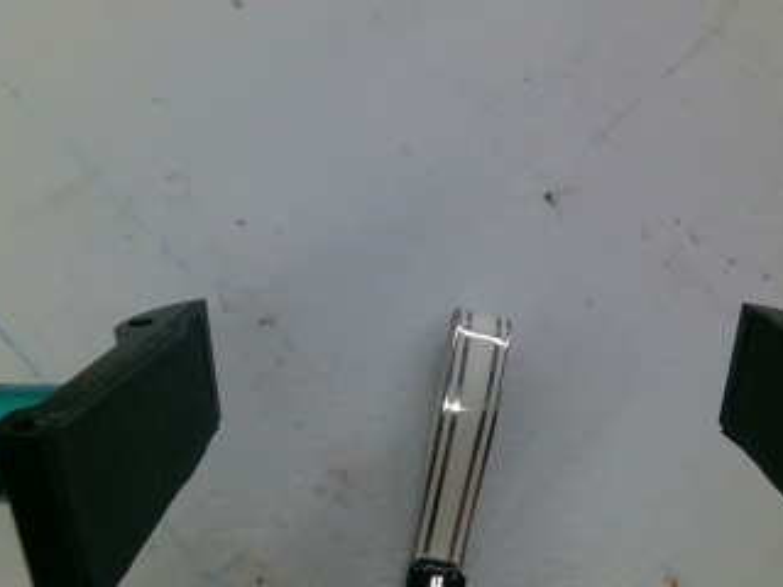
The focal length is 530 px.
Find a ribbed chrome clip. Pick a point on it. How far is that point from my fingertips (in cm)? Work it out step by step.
Where the fingertips would meet: pixel (461, 328), depth ≈ 11.4 cm
Ribbed chrome clip: pixel (461, 446), depth ≈ 16.6 cm
Forward = object depth − fingertip depth = 16.6 − 11.4 = 5.2 cm
Right of the fingertips ≈ 0.4 cm
Down from the fingertips ≈ 4.0 cm
Total distance = √(forward² + right² + down²) = √(5.2² + 0.4² + 4.0²) = 6.6 cm
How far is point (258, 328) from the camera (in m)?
0.174
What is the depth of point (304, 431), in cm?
16.4
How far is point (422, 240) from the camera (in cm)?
19.3
